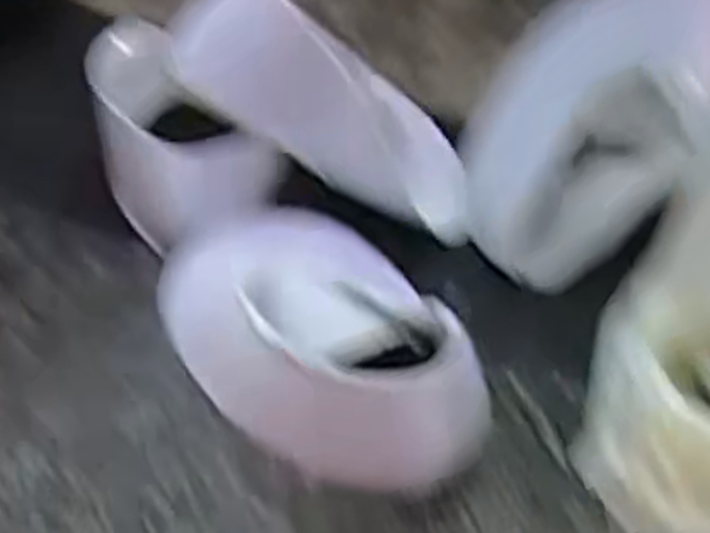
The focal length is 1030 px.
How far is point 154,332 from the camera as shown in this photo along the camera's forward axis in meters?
0.444

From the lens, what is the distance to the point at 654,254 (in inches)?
17.91

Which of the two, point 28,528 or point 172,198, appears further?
point 172,198

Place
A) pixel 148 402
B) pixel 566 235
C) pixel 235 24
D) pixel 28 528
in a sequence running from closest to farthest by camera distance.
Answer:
pixel 28 528
pixel 148 402
pixel 235 24
pixel 566 235

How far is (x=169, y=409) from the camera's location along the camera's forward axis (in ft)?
1.363

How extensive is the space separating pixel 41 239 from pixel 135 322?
73mm

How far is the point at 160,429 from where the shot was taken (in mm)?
408

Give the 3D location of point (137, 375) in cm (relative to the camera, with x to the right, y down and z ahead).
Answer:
(-9.1, 4.6, 42.6)

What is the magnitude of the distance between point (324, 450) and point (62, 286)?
0.141 m

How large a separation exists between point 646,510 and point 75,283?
0.847 ft

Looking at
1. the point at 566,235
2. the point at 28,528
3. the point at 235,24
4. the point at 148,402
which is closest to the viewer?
the point at 28,528

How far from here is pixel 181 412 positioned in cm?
41.6

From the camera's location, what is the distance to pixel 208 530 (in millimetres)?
378

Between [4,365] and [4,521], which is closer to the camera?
[4,521]

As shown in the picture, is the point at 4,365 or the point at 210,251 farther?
the point at 210,251

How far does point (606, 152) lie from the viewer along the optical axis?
49.7cm

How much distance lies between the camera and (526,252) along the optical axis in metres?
0.520

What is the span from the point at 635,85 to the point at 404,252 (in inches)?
5.38

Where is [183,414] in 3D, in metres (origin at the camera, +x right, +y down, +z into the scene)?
(-0.070, 0.060, 0.416)

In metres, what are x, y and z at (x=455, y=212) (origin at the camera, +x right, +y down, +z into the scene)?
(0.050, -0.027, 0.518)

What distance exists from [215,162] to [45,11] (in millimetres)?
194

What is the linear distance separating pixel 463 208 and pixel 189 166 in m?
0.139

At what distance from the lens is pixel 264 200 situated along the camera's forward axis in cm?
50.2
